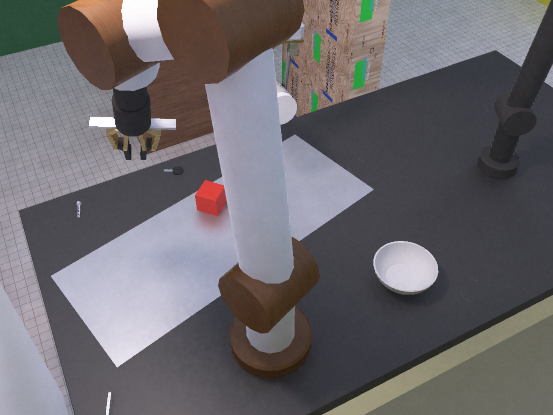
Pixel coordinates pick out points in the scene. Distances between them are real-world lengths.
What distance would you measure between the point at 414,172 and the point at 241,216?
26.89 inches

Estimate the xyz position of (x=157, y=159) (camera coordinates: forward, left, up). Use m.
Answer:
(2.579, 0.527, 0.212)

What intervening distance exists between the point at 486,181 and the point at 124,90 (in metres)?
0.882

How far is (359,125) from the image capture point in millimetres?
1470

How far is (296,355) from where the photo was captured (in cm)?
99.5

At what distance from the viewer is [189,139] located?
2659mm

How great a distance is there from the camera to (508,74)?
5.304 feet

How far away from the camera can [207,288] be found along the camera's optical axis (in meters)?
1.131

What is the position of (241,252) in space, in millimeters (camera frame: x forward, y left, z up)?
(836, 50, -64)

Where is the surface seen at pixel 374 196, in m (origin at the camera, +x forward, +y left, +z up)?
(1.298, -0.215, 0.025)

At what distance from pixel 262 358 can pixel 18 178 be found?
6.235 feet

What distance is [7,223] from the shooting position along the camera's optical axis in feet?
7.619

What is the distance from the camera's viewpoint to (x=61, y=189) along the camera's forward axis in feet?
8.048

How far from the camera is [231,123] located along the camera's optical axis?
2.210ft

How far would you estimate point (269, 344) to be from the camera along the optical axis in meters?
0.977
